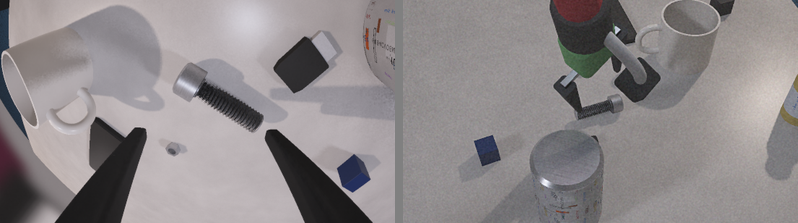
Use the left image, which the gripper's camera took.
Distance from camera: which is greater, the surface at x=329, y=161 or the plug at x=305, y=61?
the surface at x=329, y=161
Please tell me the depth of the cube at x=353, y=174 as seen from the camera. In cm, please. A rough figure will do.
11 cm
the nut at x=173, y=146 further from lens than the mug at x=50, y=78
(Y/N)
Y
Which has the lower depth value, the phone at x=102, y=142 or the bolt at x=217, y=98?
the bolt
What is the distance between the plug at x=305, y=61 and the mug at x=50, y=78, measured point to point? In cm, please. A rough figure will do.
19 cm
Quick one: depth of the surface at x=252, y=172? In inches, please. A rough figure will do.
7 in
